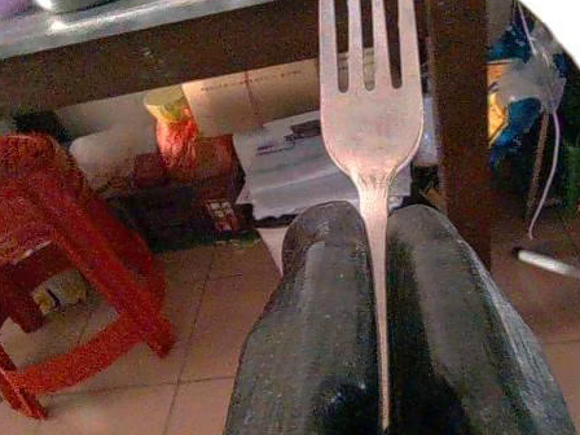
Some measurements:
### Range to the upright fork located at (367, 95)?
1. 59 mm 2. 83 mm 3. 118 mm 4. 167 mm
3

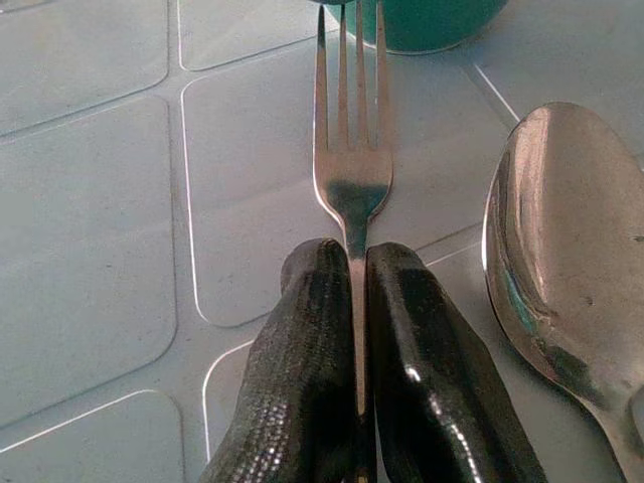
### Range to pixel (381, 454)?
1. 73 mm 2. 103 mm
1

